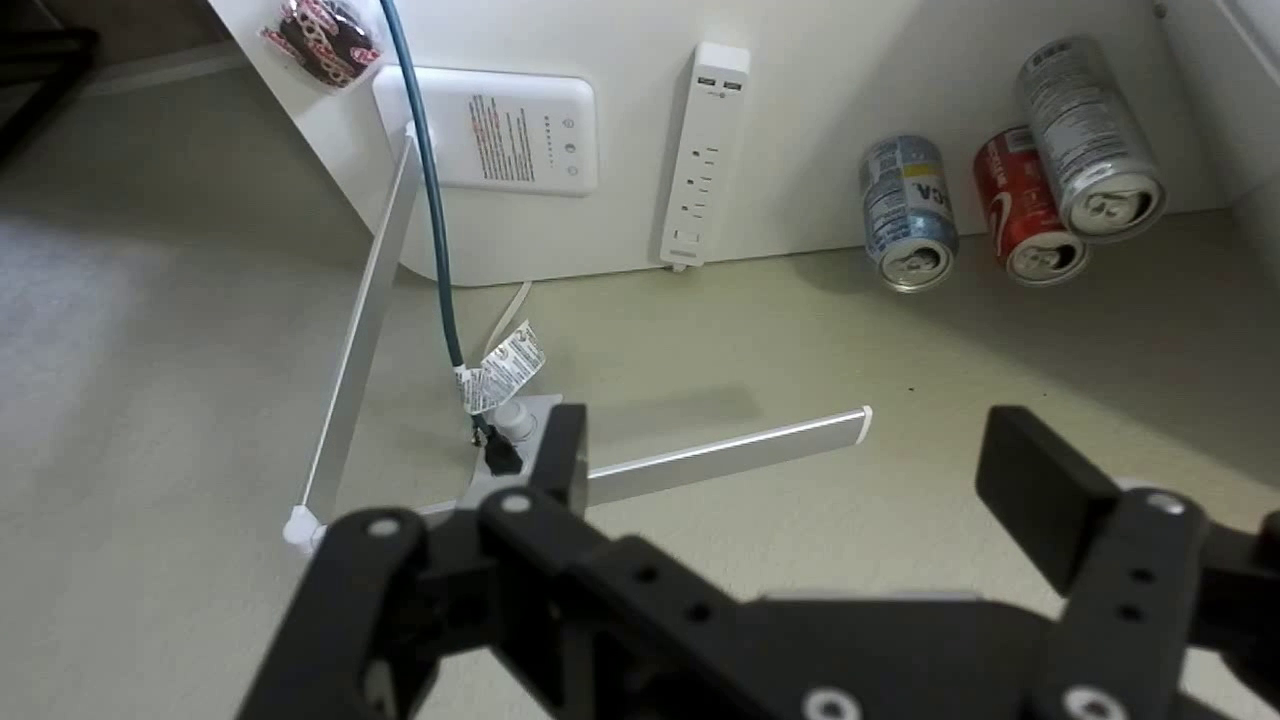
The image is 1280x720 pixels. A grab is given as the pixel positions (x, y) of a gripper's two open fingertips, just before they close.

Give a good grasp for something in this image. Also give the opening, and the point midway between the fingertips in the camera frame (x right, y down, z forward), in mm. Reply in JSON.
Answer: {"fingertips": [[853, 244], [970, 222]], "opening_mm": 84, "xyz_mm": [200, -97, 553]}

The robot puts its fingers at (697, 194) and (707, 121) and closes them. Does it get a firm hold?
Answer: No

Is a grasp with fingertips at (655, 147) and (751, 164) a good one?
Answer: Yes

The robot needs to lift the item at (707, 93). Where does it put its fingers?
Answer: [[665, 155], [740, 168]]

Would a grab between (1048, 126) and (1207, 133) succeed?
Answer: No

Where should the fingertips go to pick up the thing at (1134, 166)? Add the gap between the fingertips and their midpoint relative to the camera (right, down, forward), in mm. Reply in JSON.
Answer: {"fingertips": [[1036, 203], [1175, 148]], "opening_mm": 77, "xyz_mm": [286, -115, 458]}

